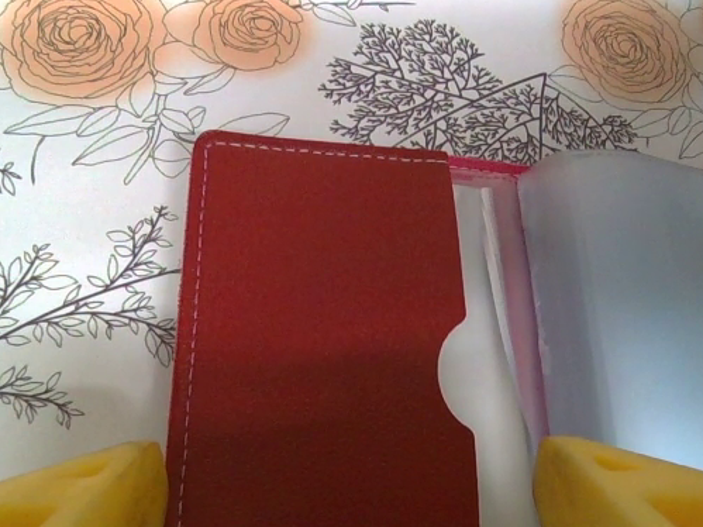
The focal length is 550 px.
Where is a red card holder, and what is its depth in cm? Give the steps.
Position in the image: (321, 389)
Edge pixels: (175, 365), (437, 365)
Size in the image = 437 - 175 = 262 px
Physical size ≈ 5.1 cm
Distance from the camera = focal length × physical size / size in the image = 550 × 5.1 / 262 = 10.7 cm
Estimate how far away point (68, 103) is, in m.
0.128
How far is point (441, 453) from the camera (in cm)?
10.5
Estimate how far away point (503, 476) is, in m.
0.109
